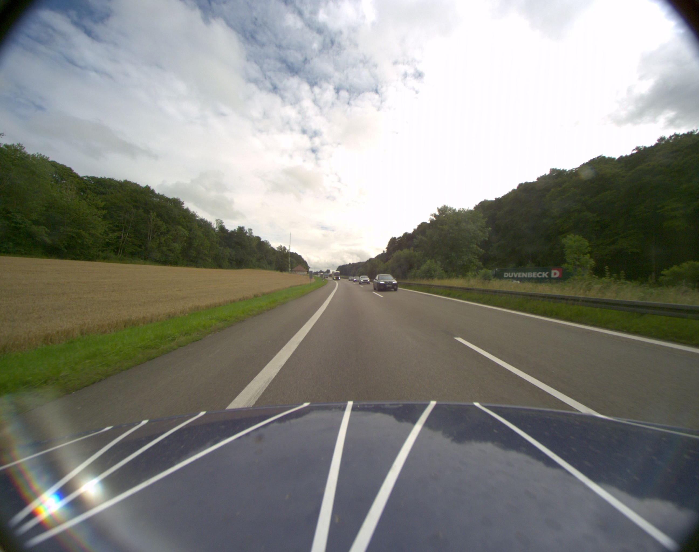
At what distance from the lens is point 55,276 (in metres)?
24.8

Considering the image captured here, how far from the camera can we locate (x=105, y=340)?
9.41m

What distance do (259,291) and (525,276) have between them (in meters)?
43.8

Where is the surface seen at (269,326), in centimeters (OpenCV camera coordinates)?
(-285, 166, 857)

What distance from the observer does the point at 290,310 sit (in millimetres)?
12654

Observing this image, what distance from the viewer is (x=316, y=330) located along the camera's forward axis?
7.85m

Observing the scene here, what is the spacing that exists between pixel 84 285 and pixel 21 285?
141 inches

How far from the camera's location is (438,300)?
49.8ft

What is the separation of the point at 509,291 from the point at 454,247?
26577 mm

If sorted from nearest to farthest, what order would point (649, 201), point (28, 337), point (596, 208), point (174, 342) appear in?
1. point (174, 342)
2. point (28, 337)
3. point (649, 201)
4. point (596, 208)

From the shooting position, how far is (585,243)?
1058 inches

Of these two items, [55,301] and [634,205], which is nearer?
[55,301]

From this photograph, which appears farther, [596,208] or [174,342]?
[596,208]

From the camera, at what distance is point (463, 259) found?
109ft

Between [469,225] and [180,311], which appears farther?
[469,225]

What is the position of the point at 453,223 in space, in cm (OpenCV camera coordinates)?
(1424, -768, 3405)

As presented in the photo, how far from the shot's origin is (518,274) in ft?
145

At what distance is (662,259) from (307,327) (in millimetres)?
106518

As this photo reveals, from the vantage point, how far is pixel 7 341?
743 centimetres

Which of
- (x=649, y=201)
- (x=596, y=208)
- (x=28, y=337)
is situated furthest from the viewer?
(x=596, y=208)

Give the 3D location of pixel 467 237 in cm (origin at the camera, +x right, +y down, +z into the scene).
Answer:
(1533, -536, 3222)

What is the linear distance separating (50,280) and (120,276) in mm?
9201

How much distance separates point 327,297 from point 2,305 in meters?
16.9
